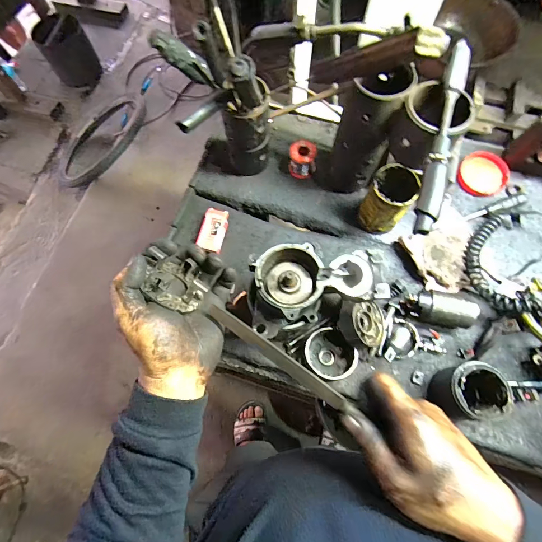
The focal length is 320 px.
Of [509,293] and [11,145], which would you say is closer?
[509,293]

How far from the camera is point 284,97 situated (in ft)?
2.14

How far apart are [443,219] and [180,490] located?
0.59 metres

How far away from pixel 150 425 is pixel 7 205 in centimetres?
215.2

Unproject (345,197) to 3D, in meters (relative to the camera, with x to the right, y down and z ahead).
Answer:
(0.146, -0.142, 0.631)

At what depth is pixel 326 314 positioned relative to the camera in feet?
1.84

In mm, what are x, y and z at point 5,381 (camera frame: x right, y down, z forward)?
(-990, 412, 1207)

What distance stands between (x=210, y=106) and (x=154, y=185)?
53.81 inches

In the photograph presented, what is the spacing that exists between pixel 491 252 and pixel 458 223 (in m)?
0.08

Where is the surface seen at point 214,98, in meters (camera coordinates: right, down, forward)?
(-0.066, -0.202, 0.380)

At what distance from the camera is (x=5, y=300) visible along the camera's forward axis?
1.47m

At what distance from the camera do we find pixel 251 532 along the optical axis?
27.7cm

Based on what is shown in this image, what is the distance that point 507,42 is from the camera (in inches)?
51.90

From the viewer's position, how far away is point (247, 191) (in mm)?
639

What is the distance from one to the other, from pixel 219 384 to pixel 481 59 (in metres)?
1.79

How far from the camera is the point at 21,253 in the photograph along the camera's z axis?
1533 millimetres

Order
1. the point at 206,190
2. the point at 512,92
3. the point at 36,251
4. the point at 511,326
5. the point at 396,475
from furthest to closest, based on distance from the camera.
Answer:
1. the point at 36,251
2. the point at 512,92
3. the point at 206,190
4. the point at 511,326
5. the point at 396,475

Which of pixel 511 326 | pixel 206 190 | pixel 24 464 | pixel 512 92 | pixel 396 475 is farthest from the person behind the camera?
pixel 24 464

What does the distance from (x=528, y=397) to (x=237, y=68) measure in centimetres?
63.2

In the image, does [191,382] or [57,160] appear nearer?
[191,382]

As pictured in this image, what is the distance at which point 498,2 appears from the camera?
1.34 metres

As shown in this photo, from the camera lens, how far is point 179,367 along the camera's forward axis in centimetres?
27.5

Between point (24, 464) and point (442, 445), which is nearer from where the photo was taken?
point (442, 445)
